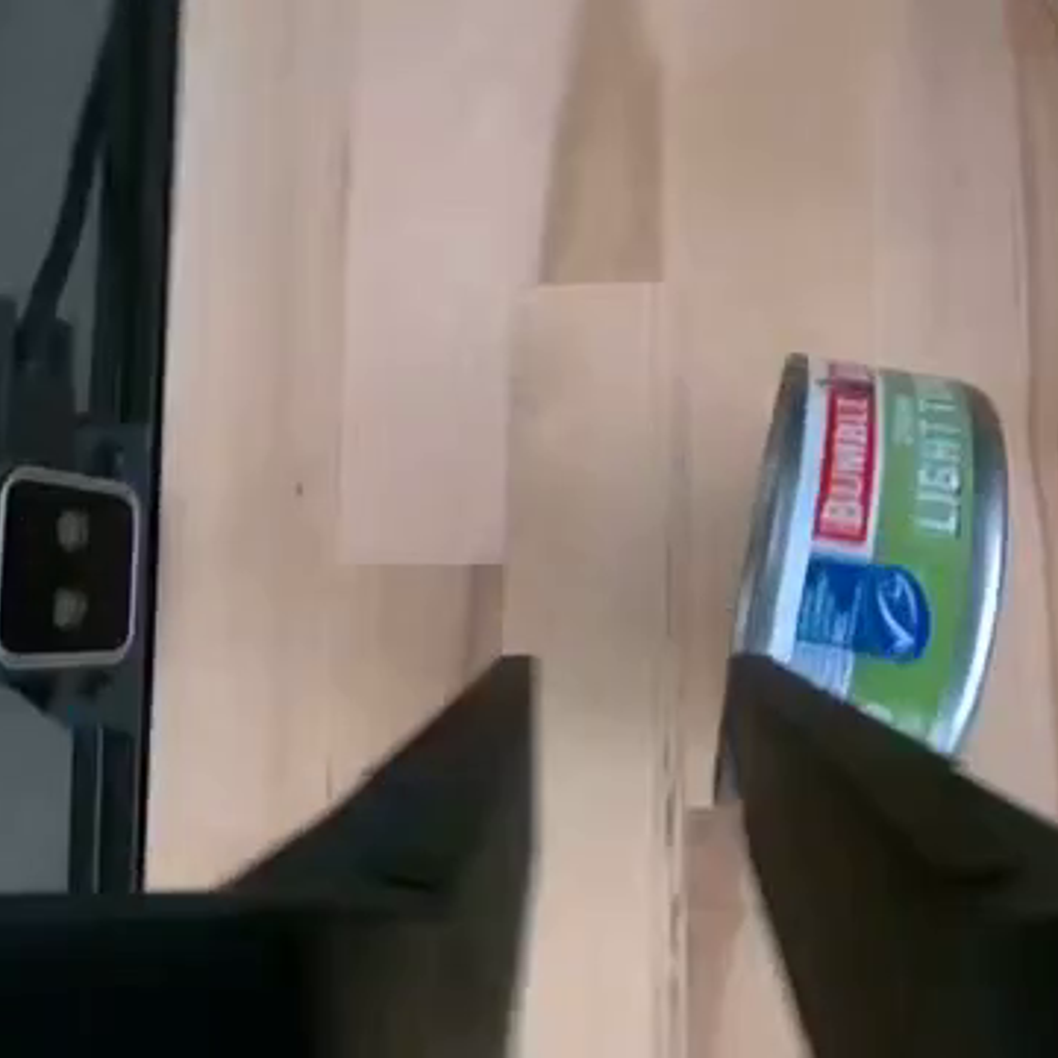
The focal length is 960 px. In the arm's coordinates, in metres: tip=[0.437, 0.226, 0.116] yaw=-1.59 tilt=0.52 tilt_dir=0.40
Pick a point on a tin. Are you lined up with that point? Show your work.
Tin: at (868, 612)
Where the gripper would land: (713, 665)
Offset right in the picture ≈ 0.027 m
Offset up in the picture ≈ 0.010 m
Picture right, in the arm's axes = (cos(yaw), sin(yaw)) = (cos(-1.59), sin(-1.59)) = (-0.019, -1.000)
Picture up, in the arm's axes = (-sin(yaw), cos(yaw)) = (1.000, -0.019)
Move = offset right × picture right + offset up × picture up = 0.027 × (-0.019, -1.000) + 0.010 × (1.000, -0.019) = (0.009, -0.027) m
Goal = tip + move = (0.437, 0.226) + (0.009, -0.027) = (0.446, 0.199) m
Length of the move = √(0.009² + (-0.027)²) = 0.028 m
Lined up (within 0.02 m)? 0.028 ≥ 0.02, so no
